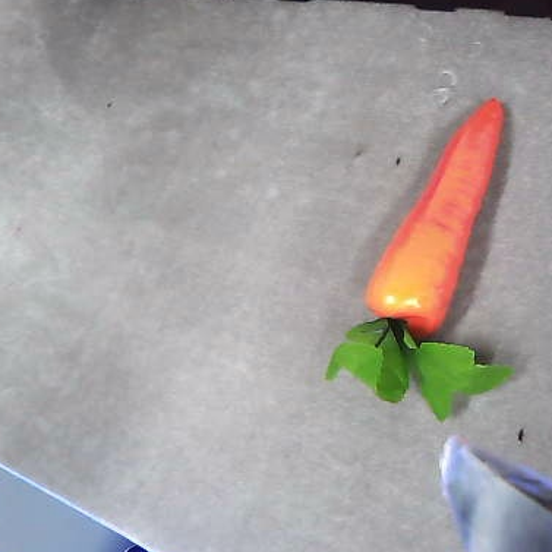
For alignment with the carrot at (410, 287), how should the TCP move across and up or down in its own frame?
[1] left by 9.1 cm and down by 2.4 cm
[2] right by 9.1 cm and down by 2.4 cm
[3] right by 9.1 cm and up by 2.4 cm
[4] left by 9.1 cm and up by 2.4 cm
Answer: 2
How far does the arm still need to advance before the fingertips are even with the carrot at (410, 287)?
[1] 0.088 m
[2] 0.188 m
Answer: 2
